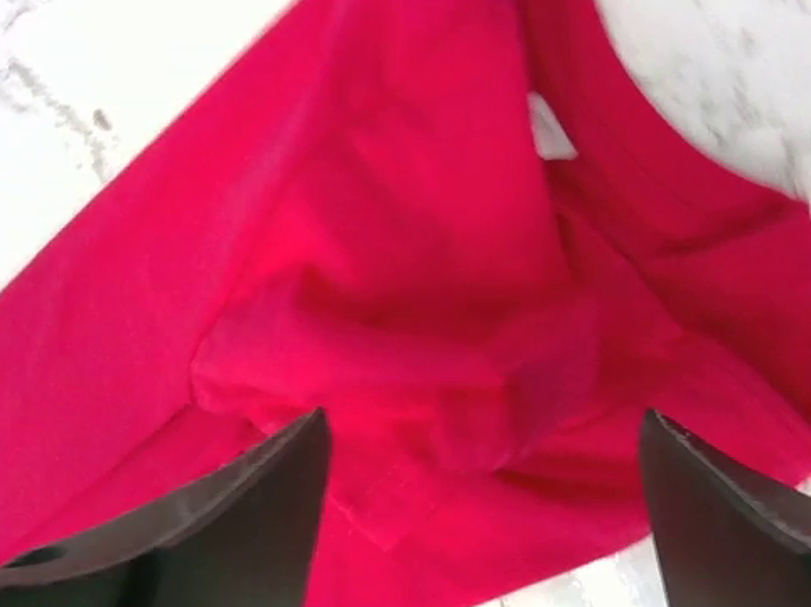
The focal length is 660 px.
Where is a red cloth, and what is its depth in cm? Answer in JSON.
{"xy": [349, 238], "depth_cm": 24.7}
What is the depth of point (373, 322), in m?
0.245
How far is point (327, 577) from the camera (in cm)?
27.8
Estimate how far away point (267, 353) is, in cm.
25.3
